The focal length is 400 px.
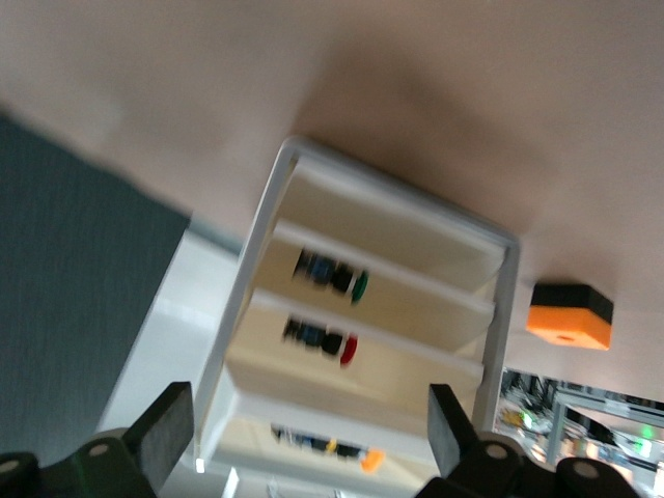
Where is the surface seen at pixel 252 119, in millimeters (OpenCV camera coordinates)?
(-80, -129, 387)

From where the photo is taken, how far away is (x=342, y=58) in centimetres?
27.5

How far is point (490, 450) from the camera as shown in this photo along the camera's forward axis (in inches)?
4.15

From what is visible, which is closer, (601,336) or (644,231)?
(644,231)

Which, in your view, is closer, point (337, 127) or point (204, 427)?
point (204, 427)

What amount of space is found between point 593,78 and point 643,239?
0.696ft

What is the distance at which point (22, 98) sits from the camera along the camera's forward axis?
20.14 inches

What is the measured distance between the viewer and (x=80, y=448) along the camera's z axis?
108mm

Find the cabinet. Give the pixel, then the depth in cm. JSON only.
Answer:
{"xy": [259, 240], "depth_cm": 35.4}

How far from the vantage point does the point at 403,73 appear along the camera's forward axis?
0.270 m

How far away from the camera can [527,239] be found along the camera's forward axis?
439mm

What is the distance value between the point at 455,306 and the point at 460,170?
0.500 ft

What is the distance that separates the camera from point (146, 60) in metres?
0.350

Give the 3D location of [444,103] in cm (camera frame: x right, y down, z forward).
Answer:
(7.8, -10.7, 28.4)

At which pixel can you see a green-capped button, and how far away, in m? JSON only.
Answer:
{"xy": [332, 279], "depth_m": 0.429}

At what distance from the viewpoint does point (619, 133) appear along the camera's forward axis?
259mm

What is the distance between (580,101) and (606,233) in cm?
18.5

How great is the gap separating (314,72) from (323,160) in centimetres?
10.0

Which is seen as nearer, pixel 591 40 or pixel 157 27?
pixel 591 40
